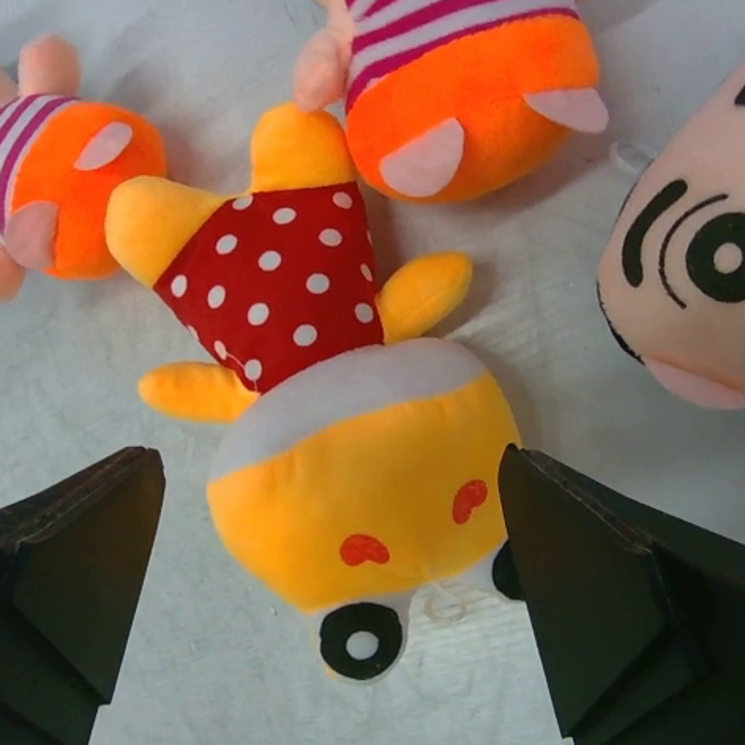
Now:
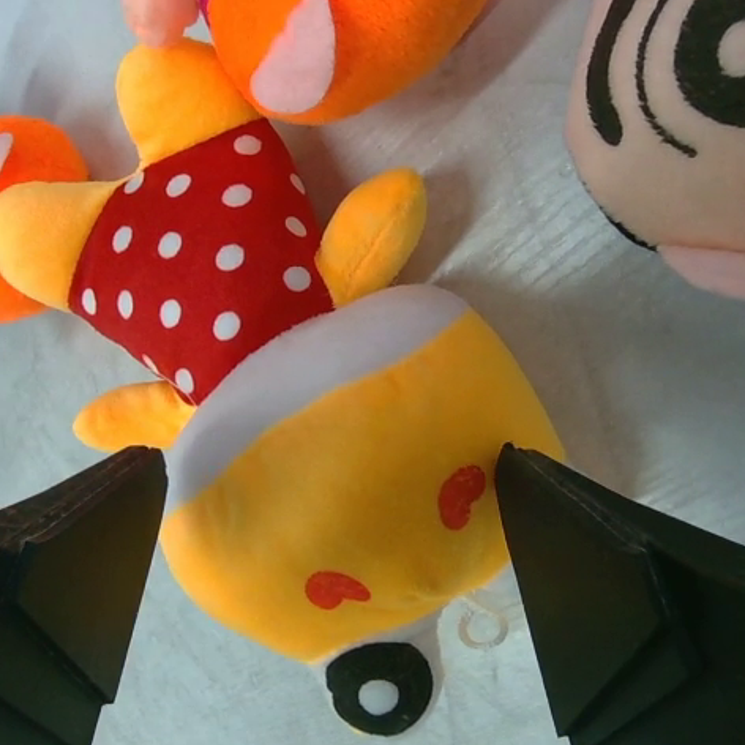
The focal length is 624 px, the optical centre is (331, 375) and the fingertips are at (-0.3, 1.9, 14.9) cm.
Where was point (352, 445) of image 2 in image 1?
[404, 446]
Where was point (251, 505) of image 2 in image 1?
[314, 474]
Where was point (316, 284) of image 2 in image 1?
[376, 320]
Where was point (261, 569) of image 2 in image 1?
[311, 524]
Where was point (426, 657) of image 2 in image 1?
[401, 623]
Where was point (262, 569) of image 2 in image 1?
[312, 524]
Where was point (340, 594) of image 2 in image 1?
[366, 554]
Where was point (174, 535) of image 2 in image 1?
[234, 490]
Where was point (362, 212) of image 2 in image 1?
[424, 276]
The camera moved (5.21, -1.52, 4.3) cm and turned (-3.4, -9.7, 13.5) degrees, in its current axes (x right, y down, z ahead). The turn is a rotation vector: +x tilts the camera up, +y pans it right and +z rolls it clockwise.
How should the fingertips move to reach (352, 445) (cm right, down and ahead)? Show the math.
In image 1: (404, 446)
Lens distortion: small
Corrected for the turn = (404, 446) rotated by (3.4, 9.7, -13.5) degrees = (524, 379)
Parallax in x = 524 - 352 = 172 px
Pixels from centre = 524 - 331 = 193 px
Depth = (focal length * move right - pixels from centre * move ahead) / parallax = (624 * 5.21 - 193 * 4.3) / 172 = (3251.04 - 829.9) / 172 = 2421.14 / 172 = 14.1 cm
Right of the camera = (x - centre x) * depth / focal length = (352 - 331) * 14.1 / 624 = 0.5 cm
Down from the camera = (y - centre y) * depth / focal length = (445 - 375) * 14.1 / 624 = 1.6 cm
From the fingertips = (right, down, depth) - fingertips = (0.5, 1.6, 14.1) - (-0.3, 1.9, 14.9) = (0.8, -0.3, -0.8) cm
Would closing now pinch that exact spot? yes
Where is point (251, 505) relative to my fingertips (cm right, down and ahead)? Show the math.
In image 1: (314, 474)
Lens distortion: small
Corrected for the turn = (314, 474) rotated by (3.4, 9.7, -13.5) degrees = (439, 426)
Parallax in x = 439 - 251 = 188 px
Pixels from centre = 439 - 331 = 108 px
Depth = (focal length * move right - pixels from centre * move ahead) / parallax = (624 * 5.21 - 108 * 4.3) / 188 = (3251.04 - 464.4) / 188 = 2786.64 / 188 = 14.8 cm
Right of the camera = (x - centre x) * depth / focal length = (251 - 331) * 14.8 / 624 = -1.9 cm
Down from the camera = (y - centre y) * depth / focal length = (505 - 375) * 14.8 / 624 = 3.1 cm
From the fingertips = (right, down, depth) - fingertips = (-1.9, 3.1, 14.8) - (-0.3, 1.9, 14.9) = (-1.6, 1.2, -0.1) cm
Would closing now pinch that exact spot? yes
